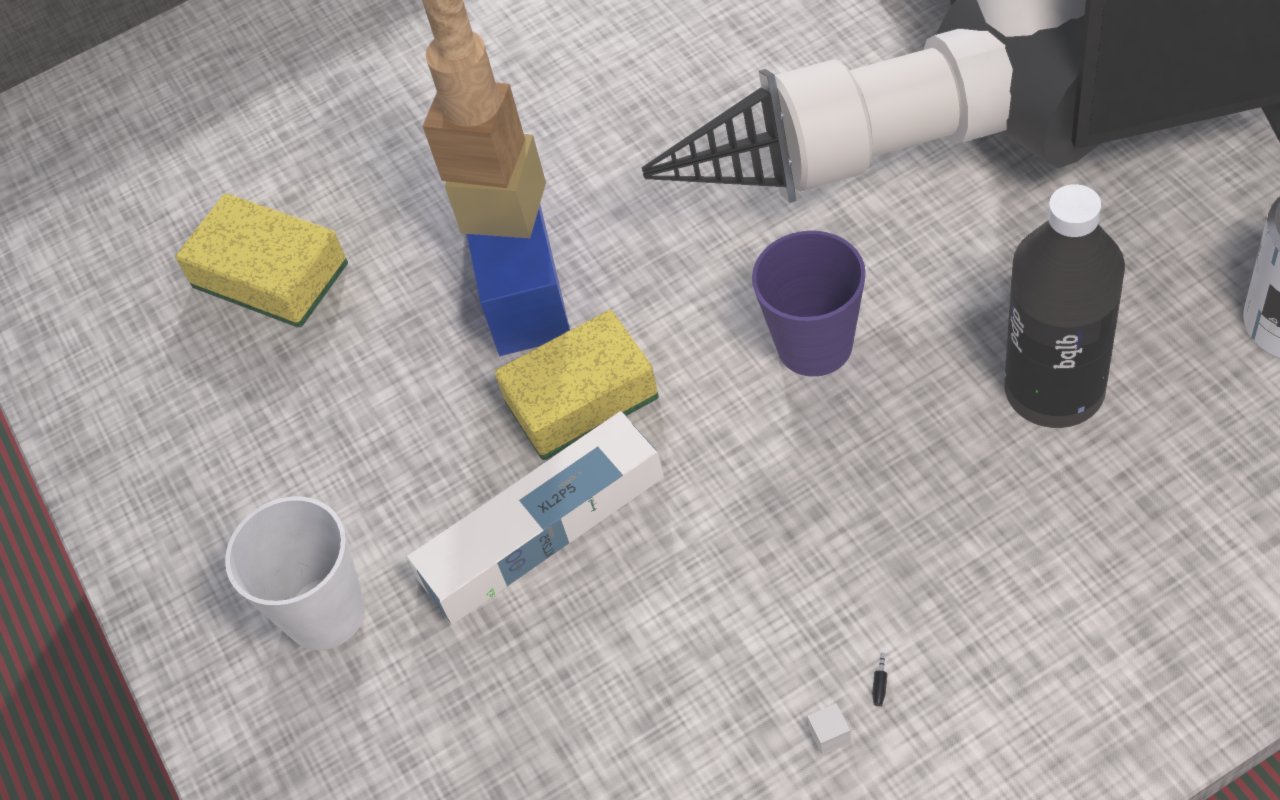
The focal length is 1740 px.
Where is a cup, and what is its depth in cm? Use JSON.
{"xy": [810, 290], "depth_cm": 124.1}
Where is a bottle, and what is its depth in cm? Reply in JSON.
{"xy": [1063, 313], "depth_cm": 107.7}
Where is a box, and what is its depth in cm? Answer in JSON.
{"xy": [536, 517], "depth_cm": 116.0}
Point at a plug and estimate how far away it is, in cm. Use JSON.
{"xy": [879, 683], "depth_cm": 109.1}
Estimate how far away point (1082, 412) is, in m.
1.17
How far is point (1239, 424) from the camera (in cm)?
116.7
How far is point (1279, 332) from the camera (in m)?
1.17
